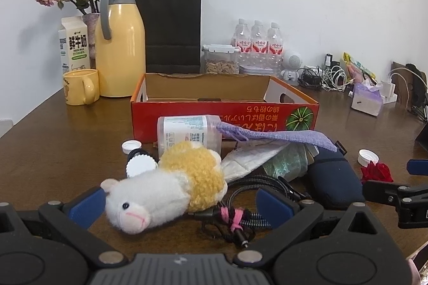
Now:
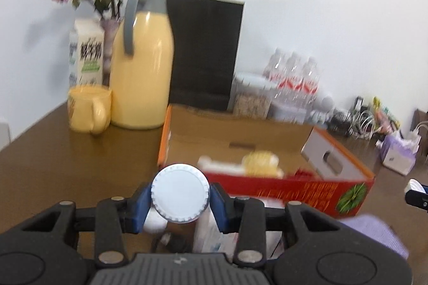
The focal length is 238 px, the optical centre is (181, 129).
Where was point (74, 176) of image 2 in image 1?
[72, 131]
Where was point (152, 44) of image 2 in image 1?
[125, 28]
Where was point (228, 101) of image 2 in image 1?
[199, 67]
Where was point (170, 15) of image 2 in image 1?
[138, 3]
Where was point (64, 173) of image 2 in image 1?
[65, 130]
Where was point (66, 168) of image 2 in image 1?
[66, 127]
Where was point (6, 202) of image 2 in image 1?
[21, 153]
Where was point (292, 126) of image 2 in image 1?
[252, 77]
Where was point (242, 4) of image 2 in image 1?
out of view
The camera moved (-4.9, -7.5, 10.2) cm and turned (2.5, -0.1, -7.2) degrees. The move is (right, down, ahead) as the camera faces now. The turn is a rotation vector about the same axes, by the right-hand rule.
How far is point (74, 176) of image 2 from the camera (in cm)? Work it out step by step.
In image 1: (72, 131)
Lens distortion: too large to triangulate
Depth by eye ≈ 32.7 cm
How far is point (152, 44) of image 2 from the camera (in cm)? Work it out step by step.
In image 1: (125, 28)
Lens distortion: too large to triangulate
Depth by eye ≈ 46.6 cm
